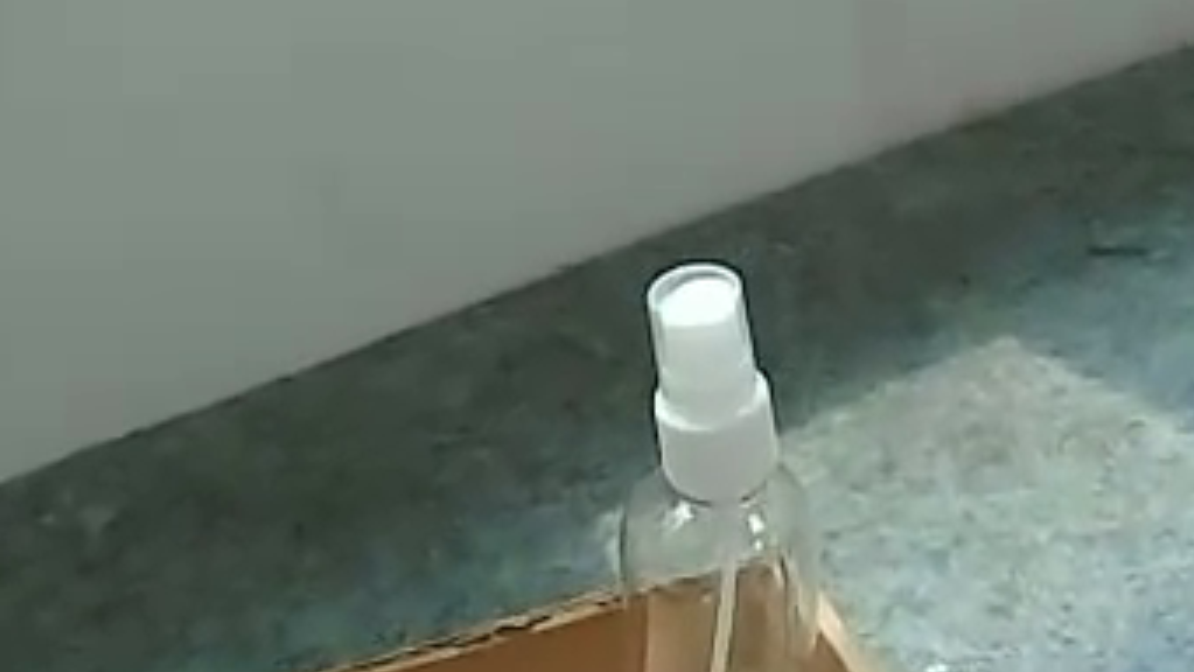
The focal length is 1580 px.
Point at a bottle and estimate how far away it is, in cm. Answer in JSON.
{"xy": [716, 547], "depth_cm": 31.5}
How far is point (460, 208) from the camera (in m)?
0.506
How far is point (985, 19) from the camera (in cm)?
58.1
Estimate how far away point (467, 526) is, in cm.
45.1
